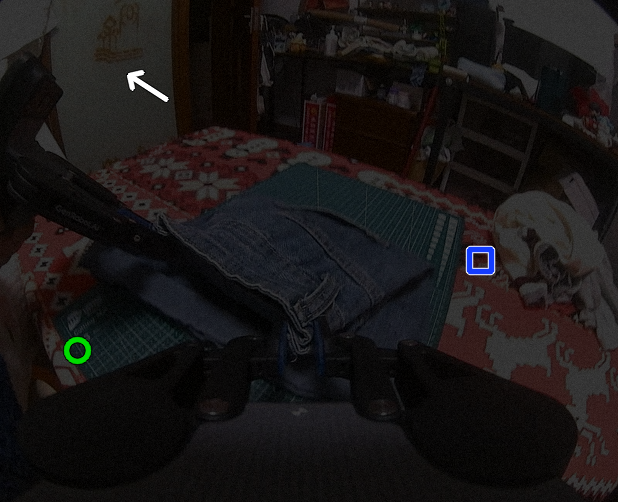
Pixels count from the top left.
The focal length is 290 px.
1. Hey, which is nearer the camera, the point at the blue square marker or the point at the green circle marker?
The point at the green circle marker
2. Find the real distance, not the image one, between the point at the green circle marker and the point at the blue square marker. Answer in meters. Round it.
0.45m
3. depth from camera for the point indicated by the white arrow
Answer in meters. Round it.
1.03m
